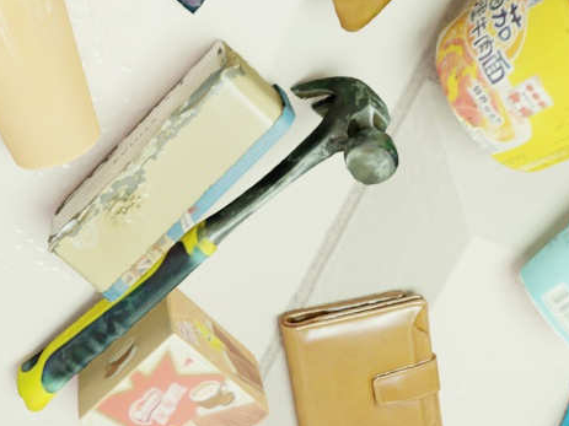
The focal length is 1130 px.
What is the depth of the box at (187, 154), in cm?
71.4
